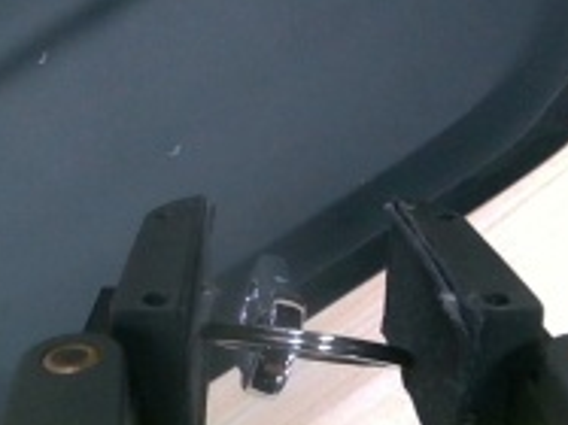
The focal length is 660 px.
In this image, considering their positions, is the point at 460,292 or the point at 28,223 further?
the point at 28,223

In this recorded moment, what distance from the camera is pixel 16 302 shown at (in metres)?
0.195

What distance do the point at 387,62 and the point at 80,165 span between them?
0.101 m

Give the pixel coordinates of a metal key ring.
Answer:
[308,347]

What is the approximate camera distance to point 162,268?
84 mm

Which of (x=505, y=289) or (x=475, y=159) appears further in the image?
(x=475, y=159)

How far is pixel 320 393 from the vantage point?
0.703 ft

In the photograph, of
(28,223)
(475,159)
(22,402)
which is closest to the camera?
(22,402)

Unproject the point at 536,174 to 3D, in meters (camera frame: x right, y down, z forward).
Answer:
(0.082, -0.013, 0.222)

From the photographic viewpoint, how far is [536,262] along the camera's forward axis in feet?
0.736

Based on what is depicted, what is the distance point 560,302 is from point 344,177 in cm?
8.5

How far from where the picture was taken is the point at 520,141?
0.717 ft

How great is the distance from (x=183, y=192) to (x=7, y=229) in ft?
0.178

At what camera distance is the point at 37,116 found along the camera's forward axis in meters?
0.192

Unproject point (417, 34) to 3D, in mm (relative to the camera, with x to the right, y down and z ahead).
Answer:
(42, -56, 212)

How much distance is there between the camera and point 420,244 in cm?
9.6

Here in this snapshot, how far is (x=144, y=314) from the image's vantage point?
7.5cm
